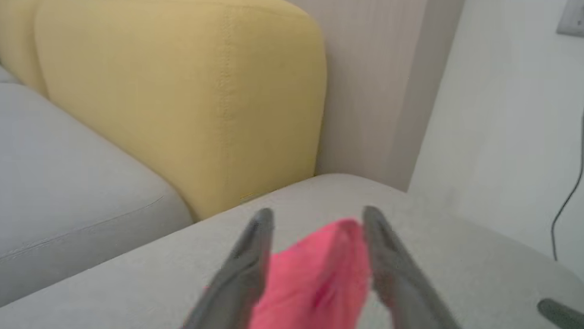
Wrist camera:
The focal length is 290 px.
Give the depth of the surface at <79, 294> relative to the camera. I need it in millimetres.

277 millimetres

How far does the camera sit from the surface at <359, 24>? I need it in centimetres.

61.7 centimetres

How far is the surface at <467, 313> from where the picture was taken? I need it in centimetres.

28.5 centimetres

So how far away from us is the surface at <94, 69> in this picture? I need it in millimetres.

793 millimetres

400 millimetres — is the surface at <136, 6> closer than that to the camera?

No

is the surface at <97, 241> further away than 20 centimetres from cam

Yes

